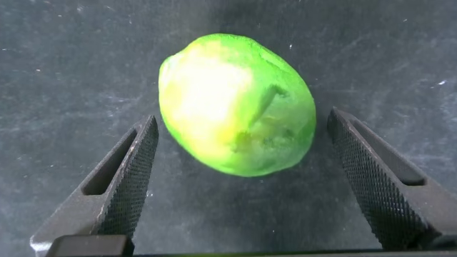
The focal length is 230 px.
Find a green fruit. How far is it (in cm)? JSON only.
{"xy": [237, 103], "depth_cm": 8.6}
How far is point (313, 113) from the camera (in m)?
0.103
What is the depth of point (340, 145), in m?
0.107
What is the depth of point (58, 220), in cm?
6.7
